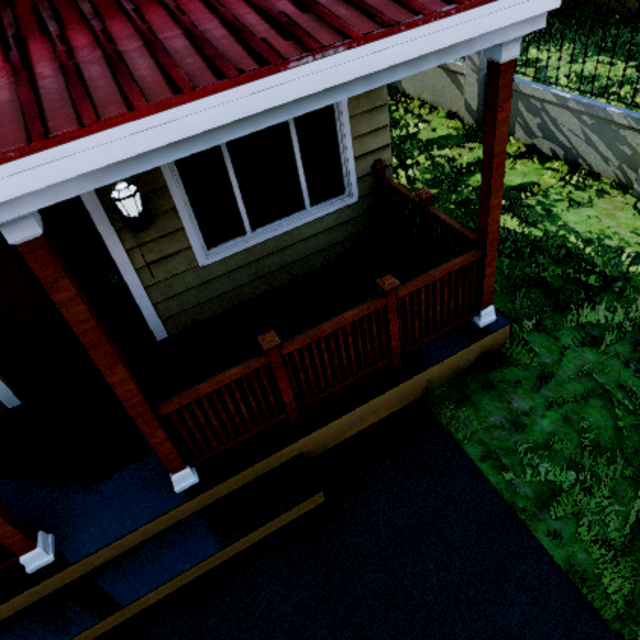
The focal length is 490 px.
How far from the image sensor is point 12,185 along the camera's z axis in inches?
81.9

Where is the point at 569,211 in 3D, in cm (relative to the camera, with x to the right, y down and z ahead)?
(340, -152, 659)

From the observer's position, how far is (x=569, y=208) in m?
6.64

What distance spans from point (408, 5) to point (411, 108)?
7707 mm

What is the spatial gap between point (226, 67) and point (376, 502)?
3.59m

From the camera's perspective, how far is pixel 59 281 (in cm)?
266

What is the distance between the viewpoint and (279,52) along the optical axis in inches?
94.2

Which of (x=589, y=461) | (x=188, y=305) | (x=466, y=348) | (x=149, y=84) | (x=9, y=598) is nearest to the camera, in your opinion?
(x=149, y=84)

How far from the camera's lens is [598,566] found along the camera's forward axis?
3.89 m

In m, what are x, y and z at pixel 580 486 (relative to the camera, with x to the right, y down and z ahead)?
(2.12, 1.32, 4.26)

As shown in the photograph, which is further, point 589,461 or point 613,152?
point 613,152

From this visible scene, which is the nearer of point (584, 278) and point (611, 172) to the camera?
point (584, 278)

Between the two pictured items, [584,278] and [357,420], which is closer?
[357,420]

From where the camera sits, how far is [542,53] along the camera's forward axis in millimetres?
10683

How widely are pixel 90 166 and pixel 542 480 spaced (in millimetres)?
4158

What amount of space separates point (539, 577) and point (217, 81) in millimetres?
4025

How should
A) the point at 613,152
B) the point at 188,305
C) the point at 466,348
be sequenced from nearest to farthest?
1. the point at 466,348
2. the point at 188,305
3. the point at 613,152

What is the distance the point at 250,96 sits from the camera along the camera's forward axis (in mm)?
2319

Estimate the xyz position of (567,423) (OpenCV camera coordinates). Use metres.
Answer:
(2.22, 0.89, 4.61)

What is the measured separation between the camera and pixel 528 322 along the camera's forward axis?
5335 millimetres

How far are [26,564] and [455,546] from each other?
10.8ft

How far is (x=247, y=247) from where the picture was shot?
17.5 feet

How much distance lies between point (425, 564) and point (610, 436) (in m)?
1.88
